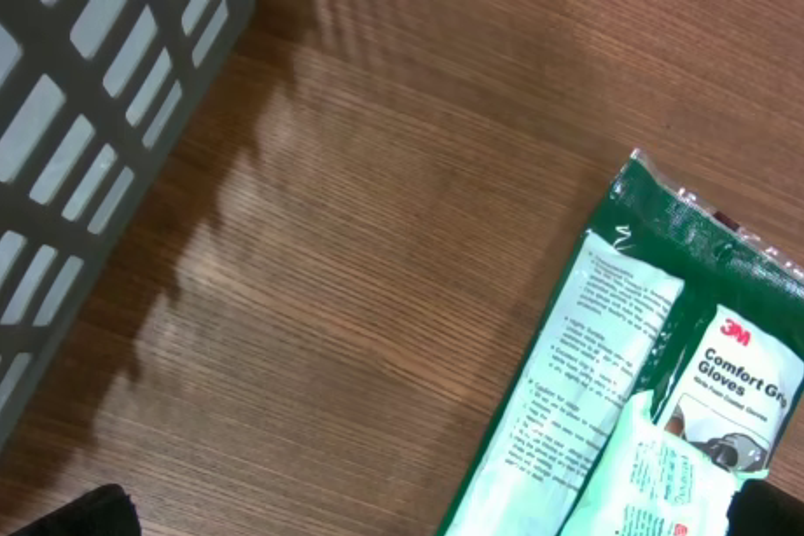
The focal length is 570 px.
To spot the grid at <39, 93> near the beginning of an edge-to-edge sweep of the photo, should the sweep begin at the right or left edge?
left
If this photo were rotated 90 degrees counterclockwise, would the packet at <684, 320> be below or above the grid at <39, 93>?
above
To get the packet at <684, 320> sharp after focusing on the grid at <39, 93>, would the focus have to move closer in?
no
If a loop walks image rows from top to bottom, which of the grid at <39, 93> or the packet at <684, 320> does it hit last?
the packet
